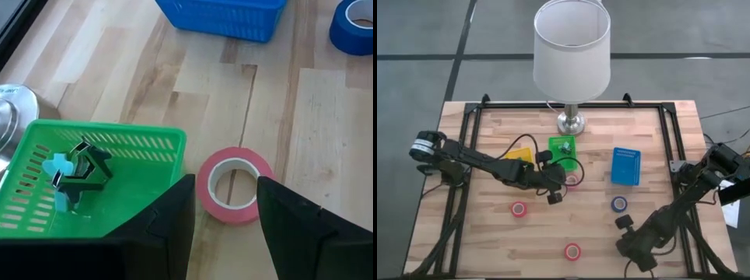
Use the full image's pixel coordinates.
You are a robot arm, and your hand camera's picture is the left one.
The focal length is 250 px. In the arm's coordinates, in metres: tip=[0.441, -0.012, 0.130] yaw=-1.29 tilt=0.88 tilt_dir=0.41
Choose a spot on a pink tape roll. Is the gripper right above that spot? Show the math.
Pink tape roll: at (234, 187)
Spot straight below the gripper: (238, 233)
Error right in the image ≈ 0.000 m
Error up in the image ≈ 0.039 m
Image right, in the arm's axes = (cos(yaw), sin(yaw)) = (cos(-1.29), sin(-1.29)) = (0.277, -0.961)
Image up, in the arm's axes = (-sin(yaw), cos(yaw)) = (0.961, 0.277)
Move = error right × image right + error up × image up = 0.000 × (0.277, -0.961) + 0.039 × (0.961, 0.277) = (0.037, 0.011) m
Target = tip + move = (0.441, -0.012) + (0.037, 0.011) = (0.478, -0.001) m
Distance to move = √(0.037² + 0.011²) = 0.039 m
Lined up (within 0.02 m)? 0.039 ≥ 0.02, so no
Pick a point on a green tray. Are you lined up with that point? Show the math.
Green tray: at (139, 140)
Spot straight below the gripper: (238, 233)
Error right in the image ≈ -0.076 m
Error up in the image ≈ 0.070 m
Image right, in the arm's axes = (cos(yaw), sin(yaw)) = (cos(-1.29), sin(-1.29)) = (0.277, -0.961)
Image up, in the arm's axes = (-sin(yaw), cos(yaw)) = (0.961, 0.277)
Move = error right × image right + error up × image up = -0.076 × (0.277, -0.961) + 0.070 × (0.961, 0.277) = (0.046, 0.092) m
Target = tip + move = (0.441, -0.012) + (0.046, 0.092) = (0.487, 0.080) m
Distance to move = √(0.046² + 0.092²) = 0.103 m
Lined up (within 0.02 m)? 0.103 ≥ 0.02, so no
